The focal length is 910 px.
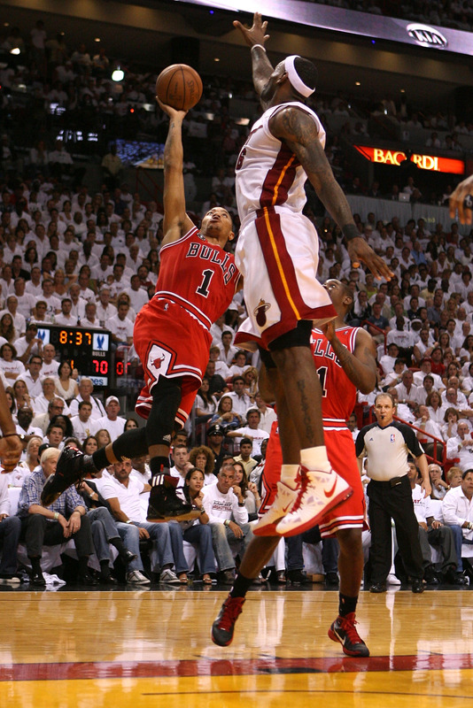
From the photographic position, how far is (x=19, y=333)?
12.7 meters

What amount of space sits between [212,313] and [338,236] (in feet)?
51.2

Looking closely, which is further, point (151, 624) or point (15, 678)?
point (151, 624)

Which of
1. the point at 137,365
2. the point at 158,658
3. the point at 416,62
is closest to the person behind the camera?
the point at 158,658

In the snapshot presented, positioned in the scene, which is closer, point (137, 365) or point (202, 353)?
point (202, 353)

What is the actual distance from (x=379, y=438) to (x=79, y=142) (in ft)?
40.3

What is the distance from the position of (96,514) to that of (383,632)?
4.58 m

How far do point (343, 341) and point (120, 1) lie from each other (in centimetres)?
2007

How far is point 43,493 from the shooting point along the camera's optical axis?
5887mm

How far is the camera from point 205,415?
12383 millimetres

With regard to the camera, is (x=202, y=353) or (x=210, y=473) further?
(x=210, y=473)

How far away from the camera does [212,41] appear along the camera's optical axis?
2452 centimetres

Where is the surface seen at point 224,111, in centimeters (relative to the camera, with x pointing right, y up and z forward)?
(-31, 623, 2325)

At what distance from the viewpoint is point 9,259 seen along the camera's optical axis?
14656mm

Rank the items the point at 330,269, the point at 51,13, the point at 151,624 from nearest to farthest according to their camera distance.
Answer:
the point at 151,624
the point at 330,269
the point at 51,13

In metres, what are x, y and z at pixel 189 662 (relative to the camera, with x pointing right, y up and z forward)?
(-0.20, -1.31, 3.84)

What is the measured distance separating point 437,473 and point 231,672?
9025mm

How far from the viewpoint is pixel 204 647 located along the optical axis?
14.4 ft

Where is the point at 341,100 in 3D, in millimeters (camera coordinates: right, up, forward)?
(3141, 7594, 27141)

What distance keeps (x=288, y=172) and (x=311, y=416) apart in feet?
3.61

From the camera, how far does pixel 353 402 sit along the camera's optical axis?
5.38 m

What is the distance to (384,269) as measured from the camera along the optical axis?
11.2ft

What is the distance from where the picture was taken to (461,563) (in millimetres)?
10797
